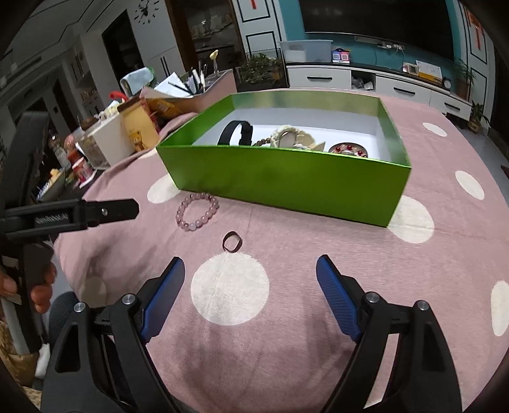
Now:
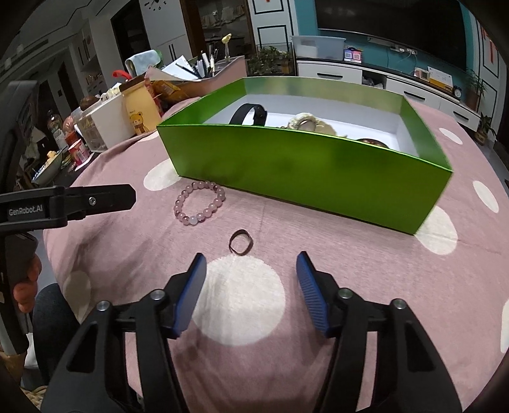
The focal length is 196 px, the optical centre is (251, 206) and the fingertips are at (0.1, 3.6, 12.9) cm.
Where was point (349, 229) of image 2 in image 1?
[324, 225]
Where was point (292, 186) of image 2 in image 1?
[274, 192]
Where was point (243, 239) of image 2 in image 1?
[233, 239]
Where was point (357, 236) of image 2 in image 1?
[331, 231]
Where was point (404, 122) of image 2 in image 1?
[380, 125]
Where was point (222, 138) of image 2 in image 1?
[213, 157]
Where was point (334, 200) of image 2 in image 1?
[310, 202]
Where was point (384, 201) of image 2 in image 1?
[353, 199]
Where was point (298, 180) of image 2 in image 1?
[277, 188]
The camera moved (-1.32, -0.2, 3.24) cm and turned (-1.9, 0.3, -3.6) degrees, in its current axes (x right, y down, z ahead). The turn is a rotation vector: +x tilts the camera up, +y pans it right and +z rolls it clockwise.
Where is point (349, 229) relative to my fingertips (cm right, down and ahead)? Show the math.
Same point in image 1: (324, 225)
Lens distortion: too large to triangulate
Estimated depth: about 14.9 cm
Right of the camera: about 8.2 cm
Down from the camera: about 1.9 cm
From the fingertips = (right, down, depth) - fingertips = (8.2, 1.9, 14.9) - (0.1, 3.6, 12.9) = (8.1, -1.7, 2.0) cm
Would closing now pinch that exact spot? no
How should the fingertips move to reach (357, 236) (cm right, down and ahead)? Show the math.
Same point in image 1: (331, 231)
Lens distortion: too large to triangulate
Estimated depth: about 14.3 cm
Right of the camera: about 8.7 cm
Down from the camera: about 2.5 cm
From the fingertips = (right, down, depth) - fingertips = (8.7, 2.5, 14.3) - (0.1, 3.6, 12.9) = (8.6, -1.1, 1.4) cm
Would closing now pinch that exact spot? no
